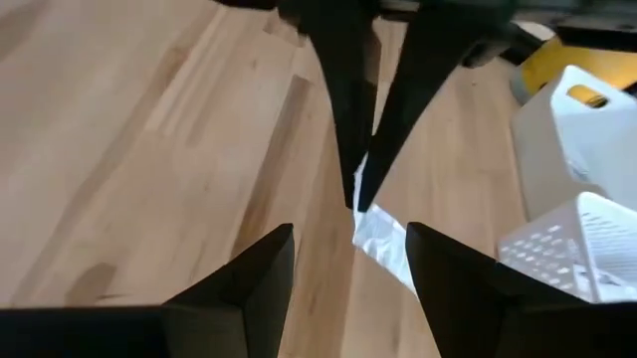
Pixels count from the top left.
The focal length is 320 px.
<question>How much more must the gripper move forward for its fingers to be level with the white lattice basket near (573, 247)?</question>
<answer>Approx. 9.9 centimetres.</answer>
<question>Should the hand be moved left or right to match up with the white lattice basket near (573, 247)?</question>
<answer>Right.</answer>
